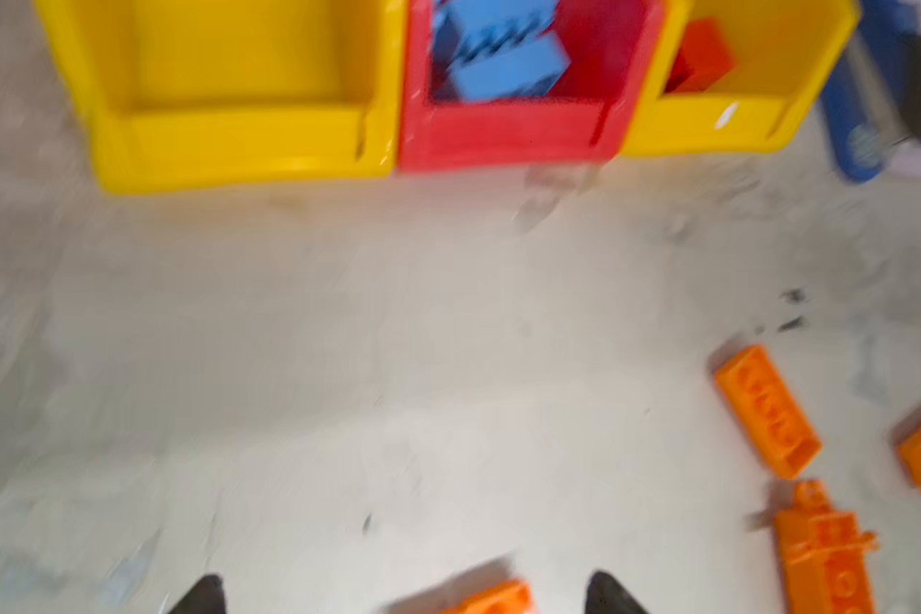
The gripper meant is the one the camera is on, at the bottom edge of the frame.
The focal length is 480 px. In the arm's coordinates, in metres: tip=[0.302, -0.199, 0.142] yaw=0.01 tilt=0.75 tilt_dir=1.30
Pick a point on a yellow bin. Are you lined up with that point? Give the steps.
Yellow bin: pixel (222, 12)
Spot straight below the gripper: (327, 513)
Offset right in the picture ~ -0.060 m
Offset up in the picture ~ 0.225 m
Picture right, in the arm's axes = (cos(yaw), sin(yaw)) = (cos(0.01), sin(0.01)) = (1.000, 0.010)
Picture up, in the arm's axes = (-sin(yaw), cos(yaw)) = (-0.010, 1.000)
Move = offset right * picture right + offset up * picture up = -0.060 * (1.000, 0.010) + 0.225 * (-0.010, 1.000) = (-0.062, 0.224) m
Goal = tip + move = (0.302, -0.199) + (-0.062, 0.224) = (0.240, 0.025) m
Length of the move = sqrt((-0.062)**2 + 0.224**2) = 0.232 m
Lined up (within 0.02 m)? 0.232 >= 0.02, so no
